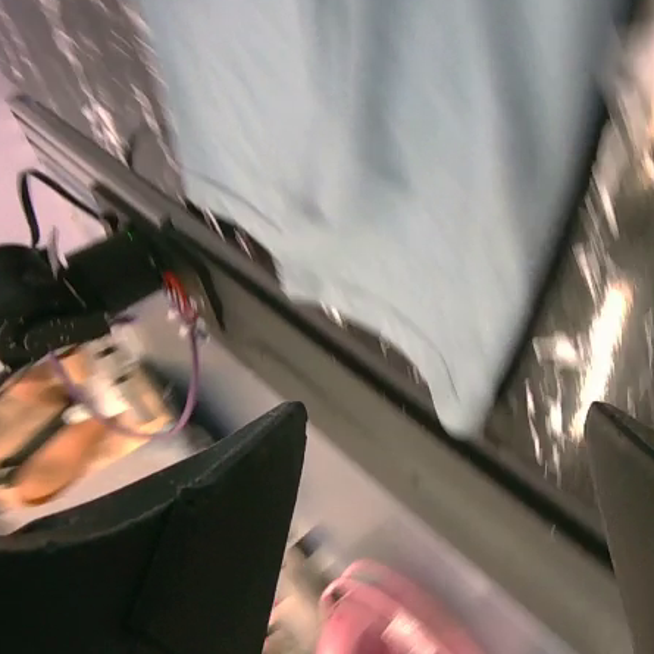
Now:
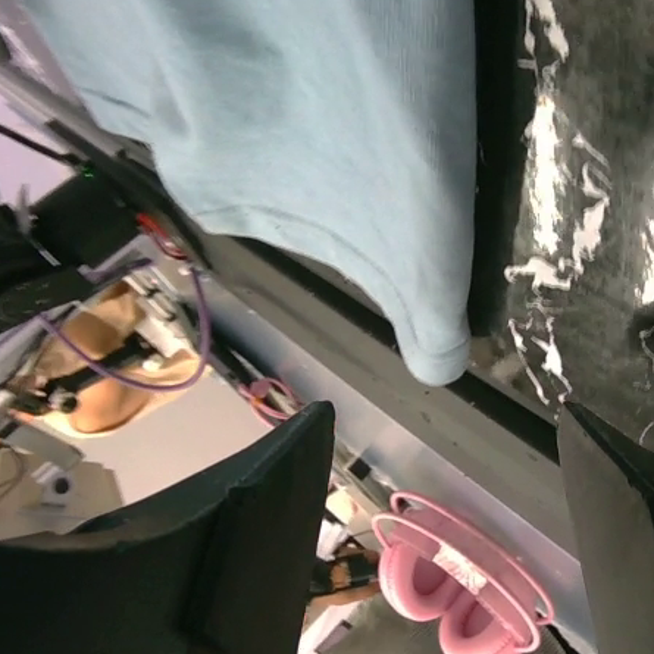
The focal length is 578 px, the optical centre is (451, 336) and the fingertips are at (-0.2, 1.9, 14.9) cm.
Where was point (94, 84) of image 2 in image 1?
[198, 167]
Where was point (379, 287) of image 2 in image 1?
[421, 350]
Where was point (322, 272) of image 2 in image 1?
[345, 341]
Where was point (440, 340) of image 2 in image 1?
[473, 393]
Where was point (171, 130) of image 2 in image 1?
[308, 220]
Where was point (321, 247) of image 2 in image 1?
[378, 317]
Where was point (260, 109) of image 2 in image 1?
[381, 217]
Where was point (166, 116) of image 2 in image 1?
[306, 209]
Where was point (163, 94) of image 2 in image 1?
[308, 193]
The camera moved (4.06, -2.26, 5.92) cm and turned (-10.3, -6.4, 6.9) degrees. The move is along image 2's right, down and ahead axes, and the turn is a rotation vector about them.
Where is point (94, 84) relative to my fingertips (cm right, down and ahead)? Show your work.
In image 1: (198, 167)
Lens distortion: small
Without the rotation = (198, 167) rotated by (10.3, 6.4, -6.9) degrees = (233, 87)
Disparity in x = 233 - 94 = 139 px
Pixels from centre = 233 - 451 = -218 px
Depth = (focal length × move right - pixels from centre × move ahead) / disparity = (578 × 4.06 - (-218) × 5.92) / 139 = (2346.68 - (-1290.56)) / 139 = 3637.24 / 139 = 26.2 cm
Right of the camera ≈ -16.4 cm
Down from the camera ≈ -11.6 cm
Offset = (right, down, depth) - fingertips = (-16.4, -11.6, 26.2) - (-0.2, 1.9, 14.9) = (-16.2, -13.5, 11.3) cm
Between the fingers? no
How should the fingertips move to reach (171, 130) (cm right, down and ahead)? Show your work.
In image 1: (308, 220)
Lens distortion: small
Without the rotation = (308, 220) rotated by (10.3, 6.4, -6.9) degrees = (350, 126)
Disparity in x = 350 - 171 = 179 px
Pixels from centre = 350 - 451 = -101 px
Depth = (focal length × move right - pixels from centre × move ahead) / disparity = (578 × 4.06 - (-101) × 5.92) / 179 = (2346.68 - (-597.92)) / 179 = 2944.6 / 179 = 16.5 cm
Right of the camera ≈ -8.1 cm
Down from the camera ≈ -6.0 cm
Offset = (right, down, depth) - fingertips = (-8.1, -6.0, 16.5) - (-0.2, 1.9, 14.9) = (-7.9, -7.9, 1.6) cm
Between the fingers? no
